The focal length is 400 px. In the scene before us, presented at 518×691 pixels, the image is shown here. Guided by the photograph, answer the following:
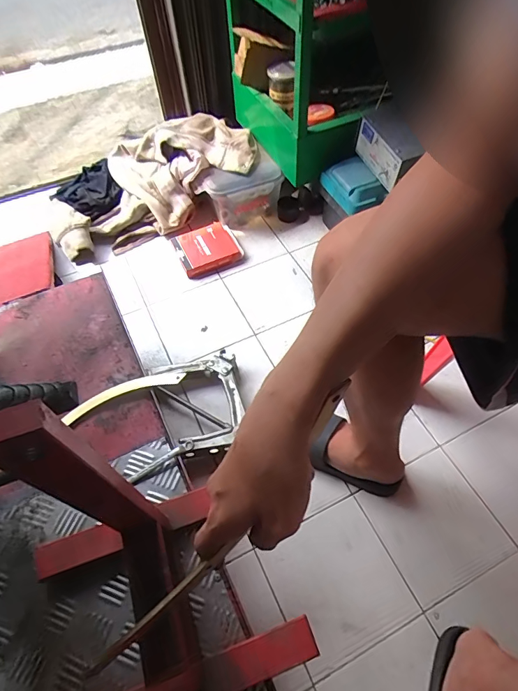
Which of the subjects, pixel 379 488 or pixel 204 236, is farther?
pixel 204 236

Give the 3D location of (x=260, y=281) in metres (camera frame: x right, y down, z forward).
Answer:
(0.004, -0.164, 1.036)

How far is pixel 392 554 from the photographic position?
2.228 ft

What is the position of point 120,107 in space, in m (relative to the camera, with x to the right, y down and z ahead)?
(-0.500, -0.861, 1.458)

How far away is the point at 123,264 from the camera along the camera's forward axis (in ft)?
3.435

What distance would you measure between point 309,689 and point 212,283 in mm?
808

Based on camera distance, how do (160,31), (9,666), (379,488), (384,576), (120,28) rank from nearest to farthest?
(9,666) → (384,576) → (379,488) → (160,31) → (120,28)

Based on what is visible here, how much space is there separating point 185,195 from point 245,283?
28.1 centimetres

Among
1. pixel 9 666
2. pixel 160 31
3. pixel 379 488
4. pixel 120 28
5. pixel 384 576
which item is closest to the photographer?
pixel 9 666

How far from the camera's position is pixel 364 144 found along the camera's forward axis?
90.6 centimetres

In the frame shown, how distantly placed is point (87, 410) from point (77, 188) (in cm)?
75.8

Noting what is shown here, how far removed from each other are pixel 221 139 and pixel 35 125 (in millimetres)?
773

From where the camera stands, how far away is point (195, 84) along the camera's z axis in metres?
1.089

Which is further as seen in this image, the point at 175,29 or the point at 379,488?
the point at 175,29

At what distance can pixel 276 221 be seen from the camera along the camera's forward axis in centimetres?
111.9

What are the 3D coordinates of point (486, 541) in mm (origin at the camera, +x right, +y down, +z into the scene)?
(386, 333, 684)

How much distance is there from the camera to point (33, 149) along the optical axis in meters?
1.315

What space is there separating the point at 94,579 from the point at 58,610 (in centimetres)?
5.1

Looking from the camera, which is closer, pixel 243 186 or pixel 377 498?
pixel 377 498

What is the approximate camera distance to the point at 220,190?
1.000 m

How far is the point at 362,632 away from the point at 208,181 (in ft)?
3.199

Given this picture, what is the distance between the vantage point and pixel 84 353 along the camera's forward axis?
2.277ft

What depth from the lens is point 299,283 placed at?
3.357 ft
